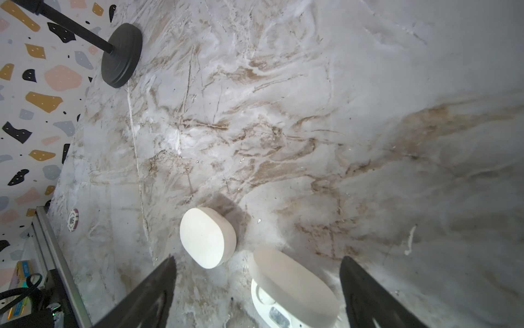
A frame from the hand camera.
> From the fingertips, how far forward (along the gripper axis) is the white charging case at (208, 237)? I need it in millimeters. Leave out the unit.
59
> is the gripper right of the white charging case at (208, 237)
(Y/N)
Y
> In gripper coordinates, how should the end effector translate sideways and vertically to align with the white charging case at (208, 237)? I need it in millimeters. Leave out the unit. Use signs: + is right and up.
[-43, -45]
